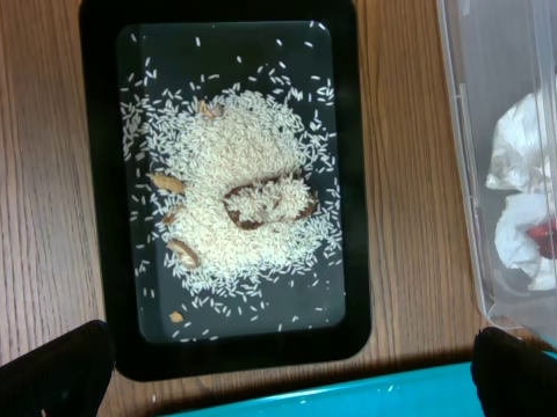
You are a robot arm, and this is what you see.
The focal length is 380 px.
I want to know how far the surface at [551, 299] is from the camera. I need it in cm. Digits only. 29.4
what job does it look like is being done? it looks like someone is picking out or scooping up stuff from a pile of loose grains, though no tool is touching it right now.
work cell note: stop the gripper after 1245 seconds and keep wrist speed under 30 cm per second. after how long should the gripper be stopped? it should be stopped after 1245 seconds.
Of the surface at [334, 187] and the surface at [549, 36], which has the smaller depth? surface at [549, 36]
Please tell me the depth of the black tray near [96, 174] as seen from the camera. I need it in cm. Digits only. 28.9
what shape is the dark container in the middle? it's a rectangle with rounded corners.
Is the gap between the camera and the rice near [247, 174] smaller than 20 centimetres? Answer yes or no. No
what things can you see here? there's a black tray with white rice-like grains and some brown bits, a clear plastic bin with crumpled white stuff and something red, and a bright blue edge on a wooden surface.
